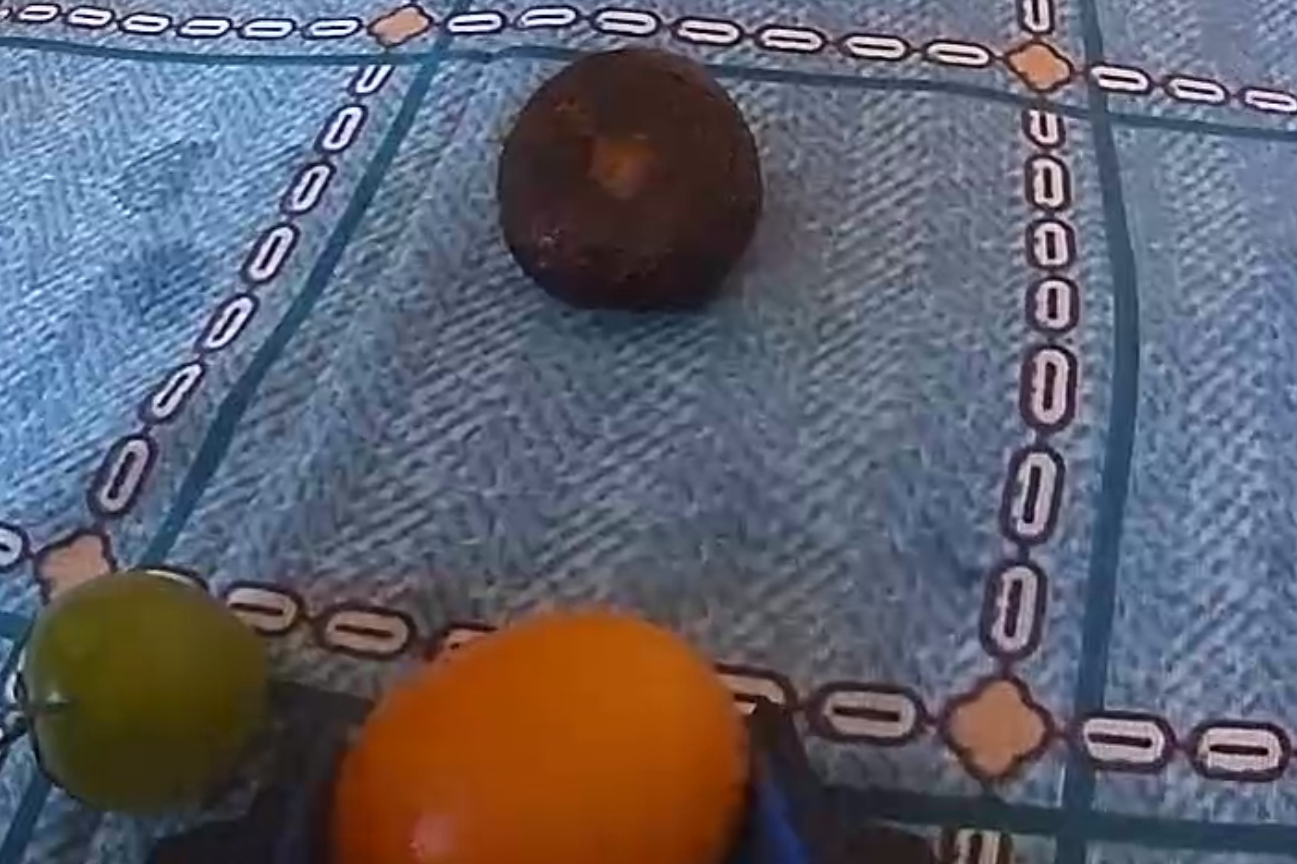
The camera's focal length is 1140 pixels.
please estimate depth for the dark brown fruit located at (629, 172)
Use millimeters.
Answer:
157 millimeters from the camera.
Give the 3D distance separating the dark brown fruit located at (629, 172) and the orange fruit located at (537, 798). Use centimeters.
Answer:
Around 9.2 centimeters.
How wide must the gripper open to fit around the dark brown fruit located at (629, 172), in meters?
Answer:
It measures about 0.038 meters.
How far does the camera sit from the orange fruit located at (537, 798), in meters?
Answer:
Around 0.100 meters.
